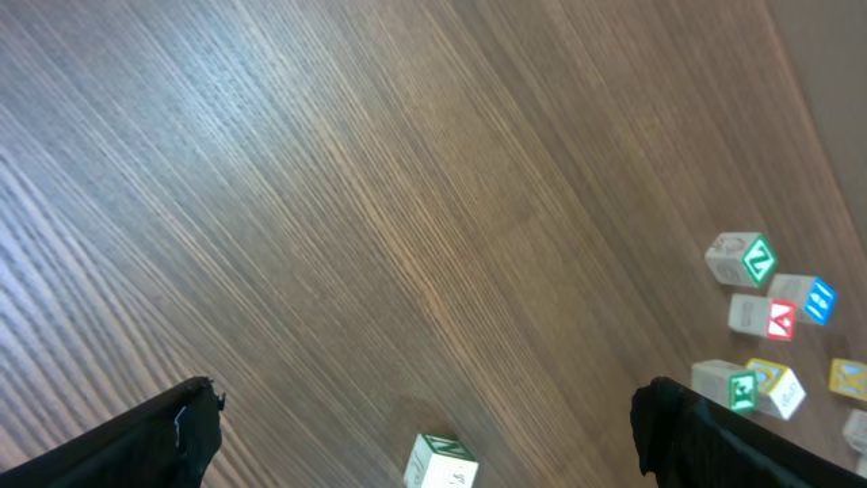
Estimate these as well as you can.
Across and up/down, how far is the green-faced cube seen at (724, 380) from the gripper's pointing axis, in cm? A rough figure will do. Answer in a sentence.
It's 21 centimetres to the right and 15 centimetres down.
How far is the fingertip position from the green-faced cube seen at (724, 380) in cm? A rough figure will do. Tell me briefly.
Roughly 31 centimetres.
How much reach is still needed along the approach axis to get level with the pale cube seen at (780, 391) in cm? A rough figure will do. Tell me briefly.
Approx. 18 centimetres.
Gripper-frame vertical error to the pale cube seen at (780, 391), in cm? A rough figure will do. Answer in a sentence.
For the arm to point straight at the pale cube seen at (780, 391), its up/down shift in the end effector's frame is 17 centimetres down.
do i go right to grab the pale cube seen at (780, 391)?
Yes.
